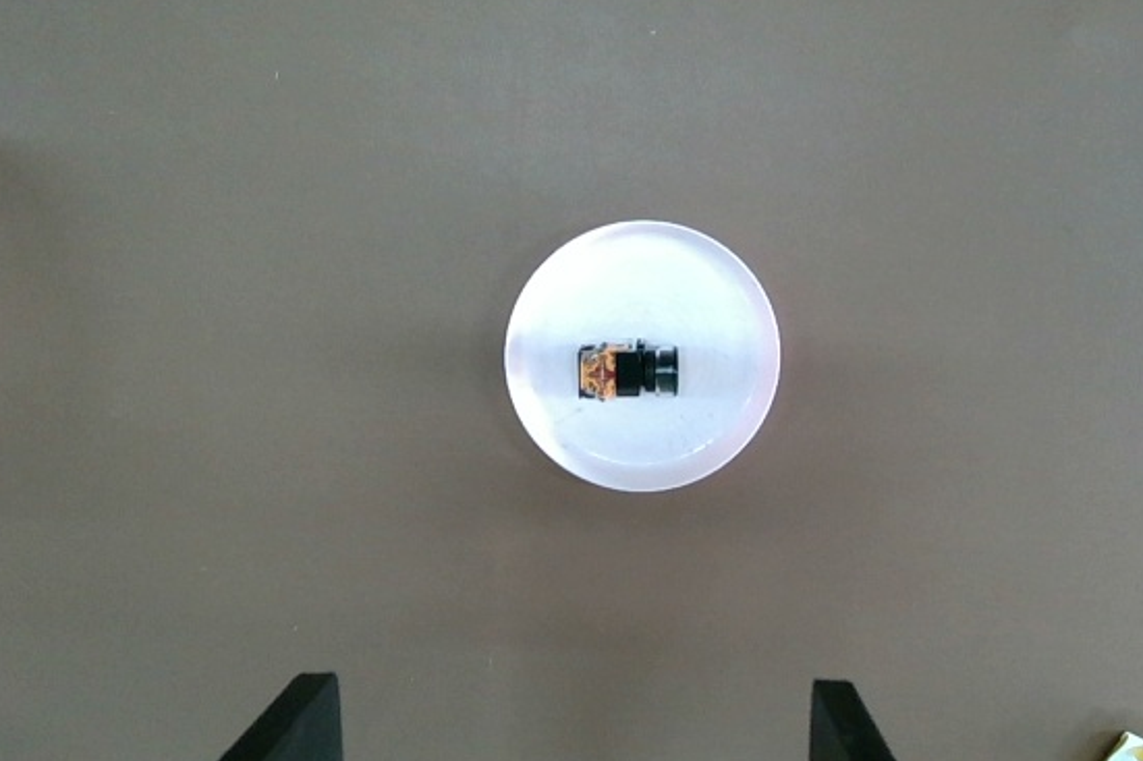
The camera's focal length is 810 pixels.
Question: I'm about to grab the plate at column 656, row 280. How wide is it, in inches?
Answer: 7.4 in.

